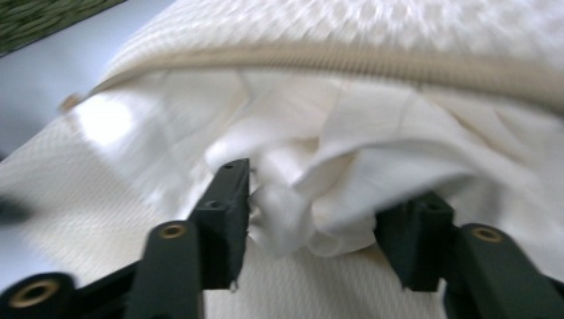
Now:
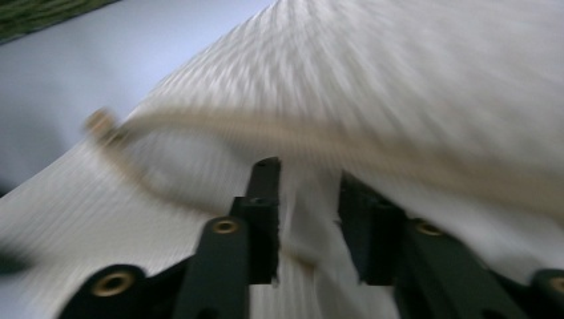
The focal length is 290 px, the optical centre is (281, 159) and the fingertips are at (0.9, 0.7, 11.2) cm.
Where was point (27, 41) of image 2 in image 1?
[9, 58]
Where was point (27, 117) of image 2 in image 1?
[16, 116]
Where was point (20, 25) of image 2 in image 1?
[3, 46]
